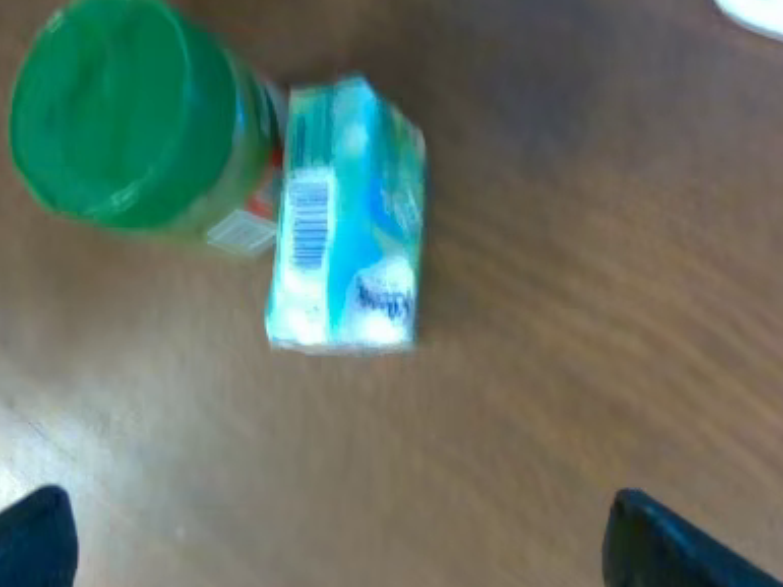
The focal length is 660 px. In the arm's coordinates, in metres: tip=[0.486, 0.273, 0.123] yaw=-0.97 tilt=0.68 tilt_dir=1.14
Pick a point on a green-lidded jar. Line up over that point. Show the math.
Green-lidded jar: at (141, 120)
Where the gripper would land: (486, 444)
Error right in the picture ≈ -0.074 m
Error up in the picture ≈ 0.088 m
Picture right, in the arm's axes = (cos(yaw), sin(yaw)) = (cos(-0.97), sin(-0.97)) = (0.565, -0.825)
Picture up, in the arm's axes = (-sin(yaw), cos(yaw)) = (0.825, 0.565)
Move = error right × picture right + error up × picture up = -0.074 × (0.565, -0.825) + 0.088 × (0.825, 0.565) = (0.031, 0.111) m
Goal = tip + move = (0.486, 0.273) + (0.031, 0.111) = (0.517, 0.384) m
Length of the move = √(0.031² + 0.111²) = 0.115 m
Already lined up (within 0.02 m)? 0.115 ≥ 0.02, so no
